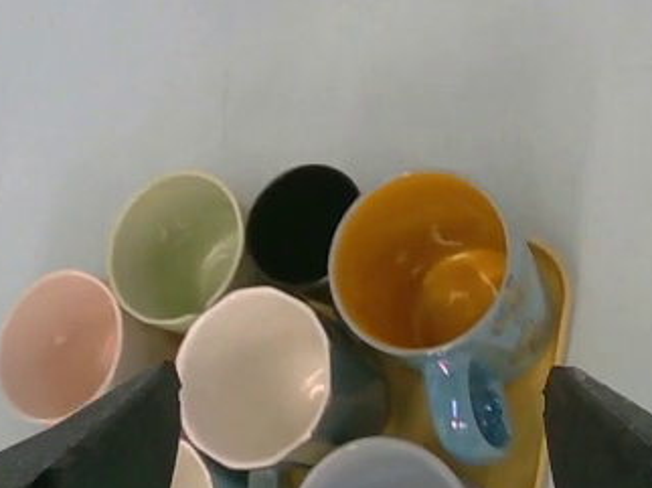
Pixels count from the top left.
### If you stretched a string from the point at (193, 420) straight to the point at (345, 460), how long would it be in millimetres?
75 mm

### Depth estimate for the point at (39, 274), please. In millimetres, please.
590 mm

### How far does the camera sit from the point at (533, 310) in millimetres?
370 mm

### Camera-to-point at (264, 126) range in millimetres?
549 mm

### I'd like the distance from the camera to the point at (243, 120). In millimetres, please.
559 mm

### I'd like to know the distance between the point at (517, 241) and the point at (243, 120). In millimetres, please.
276 mm

